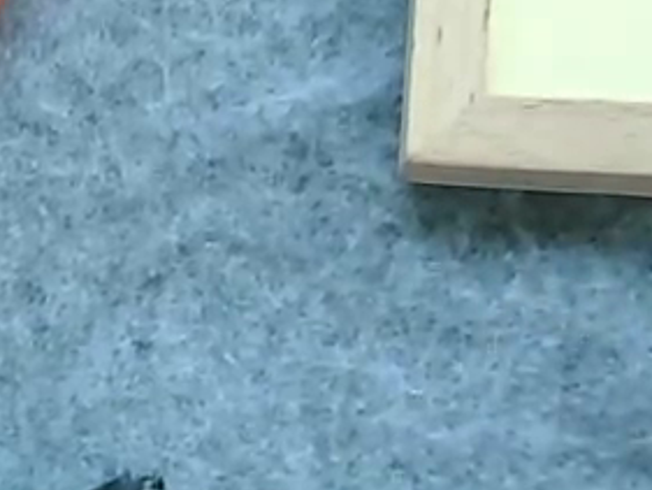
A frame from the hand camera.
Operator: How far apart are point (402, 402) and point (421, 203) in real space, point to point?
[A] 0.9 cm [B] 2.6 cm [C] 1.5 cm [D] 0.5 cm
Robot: B
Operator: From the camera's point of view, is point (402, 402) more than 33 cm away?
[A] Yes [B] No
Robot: B
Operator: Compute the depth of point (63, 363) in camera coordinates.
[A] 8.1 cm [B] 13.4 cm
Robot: B
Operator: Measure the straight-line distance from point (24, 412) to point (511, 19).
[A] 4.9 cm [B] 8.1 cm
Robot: B
